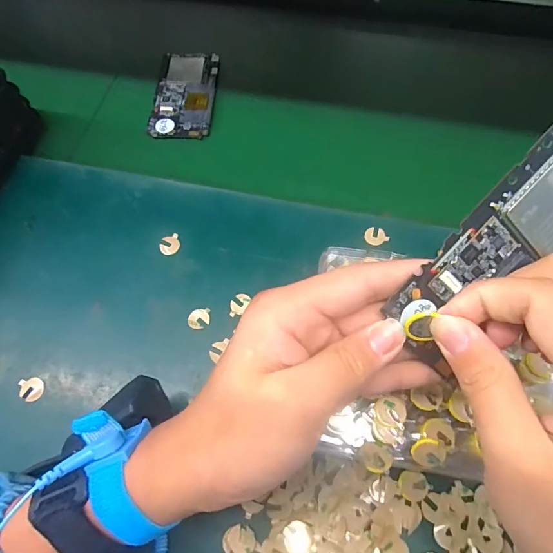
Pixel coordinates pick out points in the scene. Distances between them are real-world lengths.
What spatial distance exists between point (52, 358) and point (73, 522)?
6.66 inches

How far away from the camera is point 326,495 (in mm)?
275

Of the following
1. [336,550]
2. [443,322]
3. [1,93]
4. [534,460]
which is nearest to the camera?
[534,460]

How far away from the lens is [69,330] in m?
0.337

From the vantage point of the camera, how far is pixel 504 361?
0.561 feet

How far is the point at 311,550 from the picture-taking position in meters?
0.261

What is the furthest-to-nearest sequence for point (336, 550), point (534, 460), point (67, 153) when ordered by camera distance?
1. point (67, 153)
2. point (336, 550)
3. point (534, 460)

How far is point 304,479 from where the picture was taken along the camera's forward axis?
279 millimetres

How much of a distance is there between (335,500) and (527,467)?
0.157 metres

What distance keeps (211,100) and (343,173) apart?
0.723ft

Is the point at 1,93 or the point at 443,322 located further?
the point at 1,93

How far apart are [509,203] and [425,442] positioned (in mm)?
151

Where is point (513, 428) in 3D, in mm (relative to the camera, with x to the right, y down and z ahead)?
(92, 59, 156)

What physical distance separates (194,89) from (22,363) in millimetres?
330

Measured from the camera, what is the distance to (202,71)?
462 mm

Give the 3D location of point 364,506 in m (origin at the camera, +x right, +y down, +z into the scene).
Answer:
(0.059, 0.155, 0.270)

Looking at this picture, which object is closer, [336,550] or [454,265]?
[454,265]

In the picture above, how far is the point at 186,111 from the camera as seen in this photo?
435 millimetres

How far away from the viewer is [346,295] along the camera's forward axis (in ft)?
0.612

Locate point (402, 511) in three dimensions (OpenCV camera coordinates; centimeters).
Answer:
(8.5, 15.8, 26.9)

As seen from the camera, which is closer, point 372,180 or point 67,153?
point 67,153

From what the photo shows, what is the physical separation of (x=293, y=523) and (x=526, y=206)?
0.779 ft

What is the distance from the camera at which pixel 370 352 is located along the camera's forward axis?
192 mm
